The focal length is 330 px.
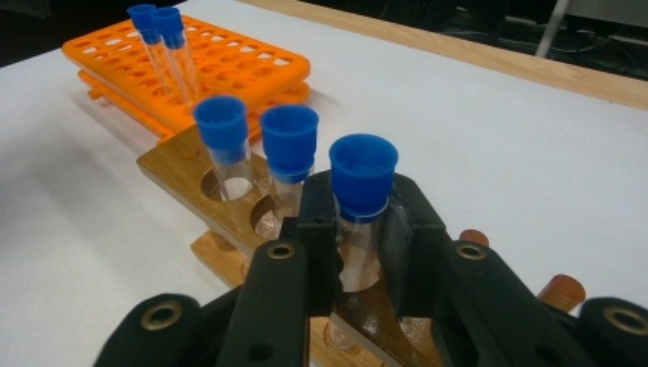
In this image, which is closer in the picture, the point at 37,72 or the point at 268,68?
the point at 268,68

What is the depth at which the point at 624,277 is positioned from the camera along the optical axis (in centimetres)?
18.4

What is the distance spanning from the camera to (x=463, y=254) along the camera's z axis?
0.069 m

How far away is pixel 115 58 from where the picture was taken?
12.26 inches

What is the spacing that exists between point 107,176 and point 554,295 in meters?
0.298

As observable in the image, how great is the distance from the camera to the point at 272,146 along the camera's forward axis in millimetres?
91

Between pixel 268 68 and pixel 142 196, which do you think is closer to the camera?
pixel 142 196

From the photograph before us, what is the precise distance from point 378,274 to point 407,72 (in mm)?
310

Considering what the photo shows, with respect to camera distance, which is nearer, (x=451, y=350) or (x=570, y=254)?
(x=451, y=350)

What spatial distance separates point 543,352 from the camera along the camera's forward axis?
1.80 inches

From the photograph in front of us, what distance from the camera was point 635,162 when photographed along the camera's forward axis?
0.794 feet

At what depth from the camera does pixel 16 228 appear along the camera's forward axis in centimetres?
23.5

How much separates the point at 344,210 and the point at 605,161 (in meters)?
0.268

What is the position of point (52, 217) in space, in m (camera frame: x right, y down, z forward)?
(-0.197, 0.025, 0.240)

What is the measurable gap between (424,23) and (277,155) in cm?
192.9

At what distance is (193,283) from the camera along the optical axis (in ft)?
0.649

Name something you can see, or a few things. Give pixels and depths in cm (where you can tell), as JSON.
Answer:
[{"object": "blue-capped test tube", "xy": [362, 172]}, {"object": "wooden rack", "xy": [174, 162], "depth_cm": 14.3}]

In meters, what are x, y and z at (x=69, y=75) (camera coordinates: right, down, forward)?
(-0.305, -0.129, 0.396)
